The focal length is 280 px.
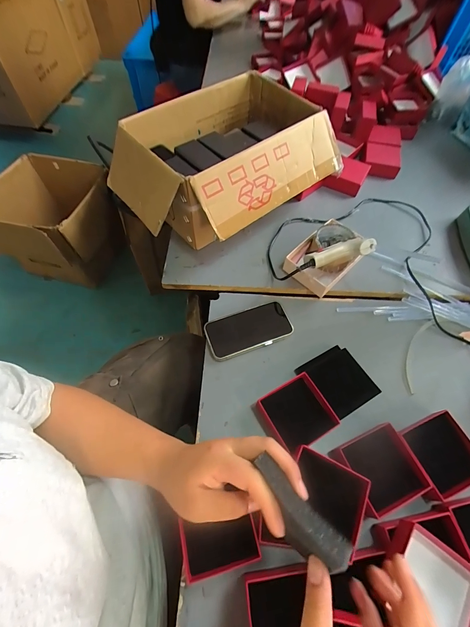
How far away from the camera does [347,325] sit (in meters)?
0.518

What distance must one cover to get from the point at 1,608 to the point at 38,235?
1.235 m

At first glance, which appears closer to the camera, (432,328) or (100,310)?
(432,328)

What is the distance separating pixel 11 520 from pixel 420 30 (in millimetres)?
1450

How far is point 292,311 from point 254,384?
149 mm

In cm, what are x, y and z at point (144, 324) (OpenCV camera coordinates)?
(-46.4, 5.6, 144.8)

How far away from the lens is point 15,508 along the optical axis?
21.5cm

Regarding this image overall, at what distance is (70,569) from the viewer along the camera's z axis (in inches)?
9.03

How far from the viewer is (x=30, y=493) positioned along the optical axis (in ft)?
0.744

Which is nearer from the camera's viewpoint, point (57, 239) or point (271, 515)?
point (271, 515)

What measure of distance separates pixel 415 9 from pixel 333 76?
0.929 ft

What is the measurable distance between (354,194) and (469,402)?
1.654 feet

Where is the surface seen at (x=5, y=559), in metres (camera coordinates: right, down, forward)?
(-0.163, 0.174, 0.201)

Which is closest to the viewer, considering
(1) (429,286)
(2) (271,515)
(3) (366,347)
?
(2) (271,515)

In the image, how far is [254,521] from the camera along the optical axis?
34.6 centimetres

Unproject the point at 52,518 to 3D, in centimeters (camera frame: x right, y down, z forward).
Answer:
(-15.0, 16.8, 23.2)

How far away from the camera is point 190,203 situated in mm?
496

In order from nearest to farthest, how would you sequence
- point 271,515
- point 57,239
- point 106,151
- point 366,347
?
point 271,515
point 366,347
point 106,151
point 57,239

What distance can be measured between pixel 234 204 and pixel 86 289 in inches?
47.84

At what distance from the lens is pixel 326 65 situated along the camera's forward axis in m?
0.908

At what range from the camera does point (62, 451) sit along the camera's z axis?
11.30 inches

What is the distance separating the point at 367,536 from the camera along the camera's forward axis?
0.364 meters

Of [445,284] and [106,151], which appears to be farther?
[106,151]
